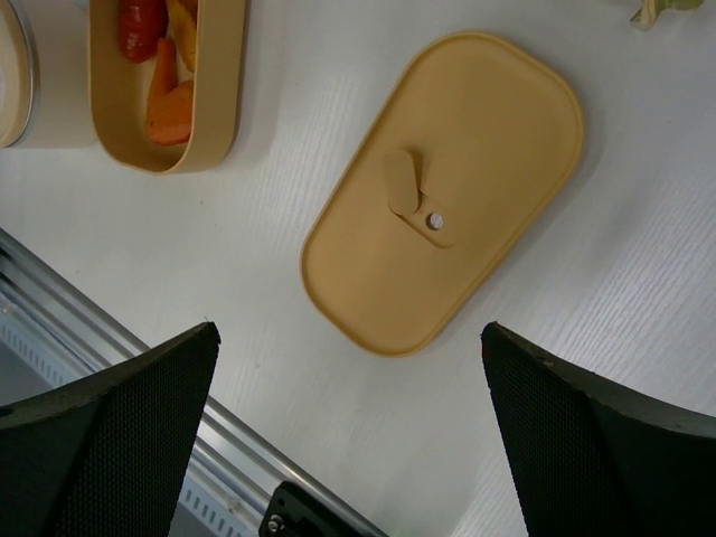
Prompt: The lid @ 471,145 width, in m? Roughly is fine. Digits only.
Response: 0.10

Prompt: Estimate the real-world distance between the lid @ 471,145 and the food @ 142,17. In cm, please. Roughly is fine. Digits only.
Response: 24

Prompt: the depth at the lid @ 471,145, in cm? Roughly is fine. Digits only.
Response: 23

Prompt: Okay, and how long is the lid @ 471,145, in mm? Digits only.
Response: 187

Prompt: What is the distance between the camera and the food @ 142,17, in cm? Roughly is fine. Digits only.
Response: 29

